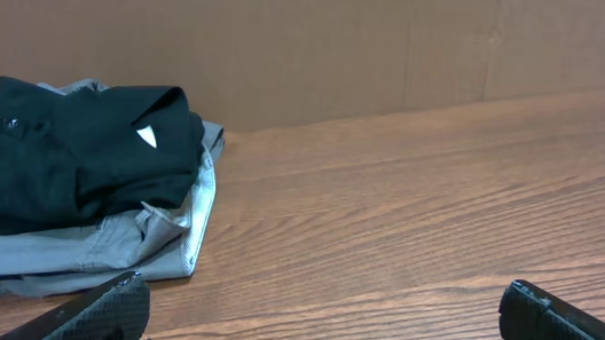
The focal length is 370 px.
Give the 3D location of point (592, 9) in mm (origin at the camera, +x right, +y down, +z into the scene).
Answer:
(477, -264, 568)

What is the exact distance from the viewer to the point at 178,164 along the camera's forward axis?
1.263ft

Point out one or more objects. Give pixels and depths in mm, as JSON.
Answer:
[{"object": "wall", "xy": [418, 24], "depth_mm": 555}]

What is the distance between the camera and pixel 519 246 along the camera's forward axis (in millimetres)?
331

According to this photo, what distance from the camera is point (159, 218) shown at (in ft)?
1.09

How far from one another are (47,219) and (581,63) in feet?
2.61

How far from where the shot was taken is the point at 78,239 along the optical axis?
0.34 meters

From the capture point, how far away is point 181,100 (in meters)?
0.46

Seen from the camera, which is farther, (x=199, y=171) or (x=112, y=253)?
(x=199, y=171)

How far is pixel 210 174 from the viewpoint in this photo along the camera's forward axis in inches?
18.04

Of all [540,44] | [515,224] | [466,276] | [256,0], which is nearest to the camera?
[466,276]

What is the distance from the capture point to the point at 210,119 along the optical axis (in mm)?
602

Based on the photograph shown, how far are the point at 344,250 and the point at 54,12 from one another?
19.30 inches

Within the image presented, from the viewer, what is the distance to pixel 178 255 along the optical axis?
0.34 m

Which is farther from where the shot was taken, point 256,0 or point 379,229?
point 256,0

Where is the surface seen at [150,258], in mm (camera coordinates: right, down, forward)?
(-132, 77, 336)

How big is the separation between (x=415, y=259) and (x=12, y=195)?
0.35 meters
